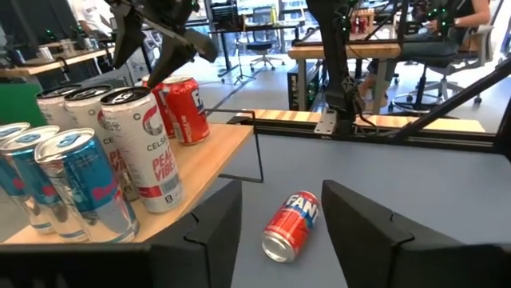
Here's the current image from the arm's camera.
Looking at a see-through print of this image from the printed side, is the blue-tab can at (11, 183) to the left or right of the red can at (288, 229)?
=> left
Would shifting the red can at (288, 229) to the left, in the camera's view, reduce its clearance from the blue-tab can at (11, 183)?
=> yes
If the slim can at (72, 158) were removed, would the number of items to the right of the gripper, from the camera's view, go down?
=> no
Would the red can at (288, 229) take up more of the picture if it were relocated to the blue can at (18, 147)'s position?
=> yes
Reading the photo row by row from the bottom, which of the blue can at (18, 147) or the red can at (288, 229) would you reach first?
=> the red can
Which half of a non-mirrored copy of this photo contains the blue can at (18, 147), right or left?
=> left
